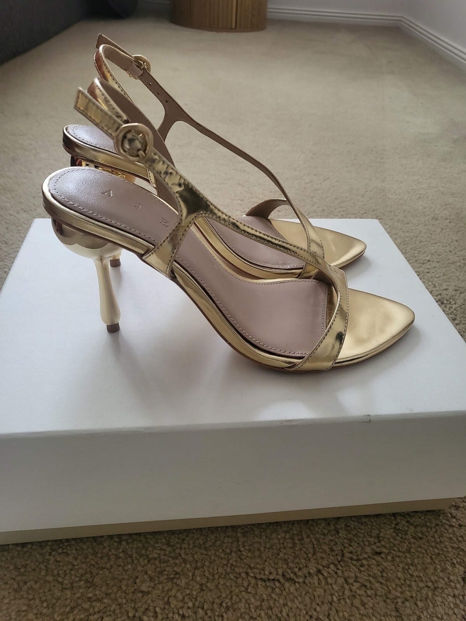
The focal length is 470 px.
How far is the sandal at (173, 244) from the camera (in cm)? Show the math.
Opposite edges: (78, 90), (408, 330)
Real size ≈ 23.3 cm
Apparent size = √((408 - 78)² + (330 - 90)²) = 408 px
Distance = focal length · real size / apparent size = 470 · 23.3 / 408 = 26.8 cm
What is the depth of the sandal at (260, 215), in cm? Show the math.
Opposite edges: (98, 34), (361, 256)
Real size ≈ 25.3 cm
Apparent size = √((361 - 98)² + (256 - 34)²) = 344 px
Distance = focal length · real size / apparent size = 470 · 25.3 / 344 = 34.6 cm
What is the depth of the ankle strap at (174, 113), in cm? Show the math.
Opposite edges: (97, 38), (312, 276)
Real size ≈ 23.3 cm
Apparent size = √((312 - 97)² + (276 - 38)²) = 321 px
Distance = focal length · real size / apparent size = 470 · 23.3 / 321 = 34.1 cm
